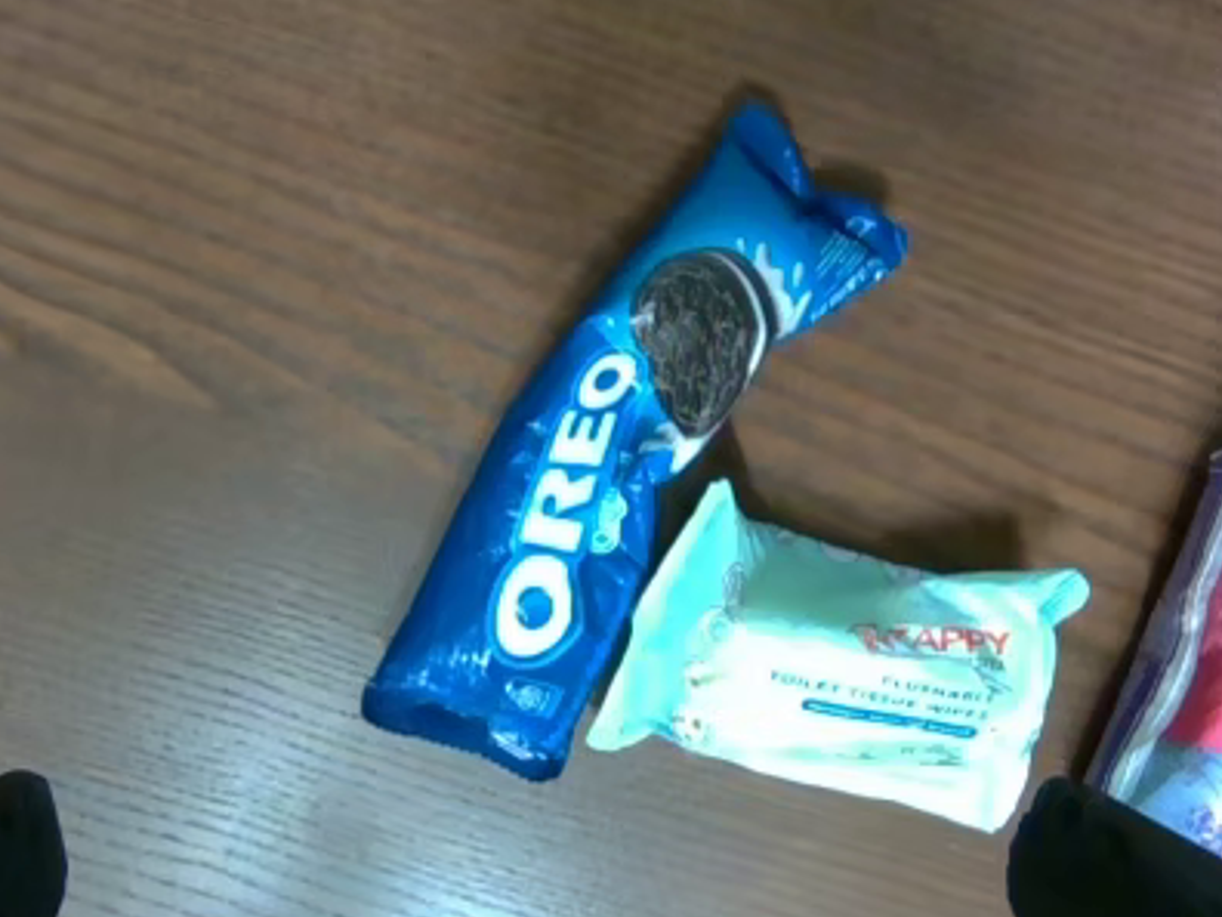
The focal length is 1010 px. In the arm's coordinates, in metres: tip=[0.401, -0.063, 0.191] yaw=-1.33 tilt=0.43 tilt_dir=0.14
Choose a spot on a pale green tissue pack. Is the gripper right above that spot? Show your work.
Pale green tissue pack: pixel (843, 671)
Where the gripper would land: (500, 583)
Gap right in the image: about 0.090 m
Gap up in the image: about -0.021 m
Image right, in the arm's axes = (cos(yaw), sin(yaw)) = (cos(-1.33), sin(-1.33)) = (0.238, -0.971)
Image up, in the arm's axes = (-sin(yaw), cos(yaw)) = (0.971, 0.238)
Move = gap right * image right + gap up * image up = 0.090 * (0.238, -0.971) + (-0.021) * (0.971, 0.238) = (0.001, -0.092) m
New position = tip + move = (0.401, -0.063) + (0.001, -0.092) = (0.402, -0.155) m
Distance to move = sqrt(0.001^2 + (-0.092)^2) = 0.092 m
Lined up (within 0.02 m)? 0.092 >= 0.02, so no
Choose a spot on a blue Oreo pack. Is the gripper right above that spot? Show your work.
Blue Oreo pack: pixel (766, 248)
Where the gripper would land: (500, 583)
Gap right in the image: about 0.068 m
Gap up in the image: about 0.089 m
Image right, in the arm's axes = (cos(yaw), sin(yaw)) = (cos(-1.33), sin(-1.33)) = (0.238, -0.971)
Image up, in the arm's axes = (-sin(yaw), cos(yaw)) = (0.971, 0.238)
Move = gap right * image right + gap up * image up = 0.068 * (0.238, -0.971) + 0.089 * (0.971, 0.238) = (0.103, -0.045) m
New position = tip + move = (0.401, -0.063) + (0.103, -0.045) = (0.504, -0.108) m
Distance to move = sqrt(0.103^2 + (-0.045)^2) = 0.112 m
Lined up (within 0.02 m)? 0.112 >= 0.02, so no
